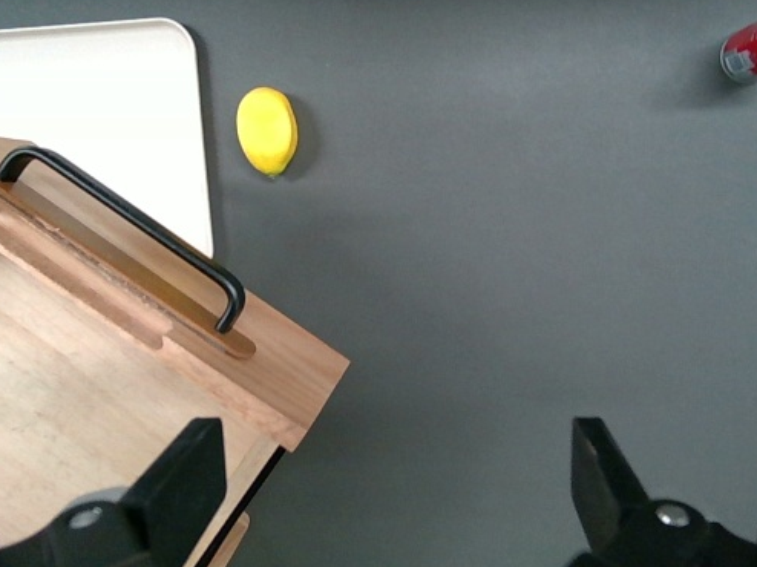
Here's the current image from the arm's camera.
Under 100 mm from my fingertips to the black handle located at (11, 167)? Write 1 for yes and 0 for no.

0

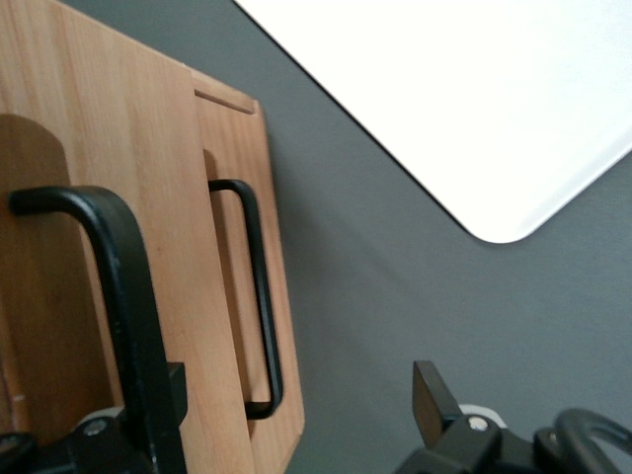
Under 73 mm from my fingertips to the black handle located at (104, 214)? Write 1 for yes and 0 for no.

0

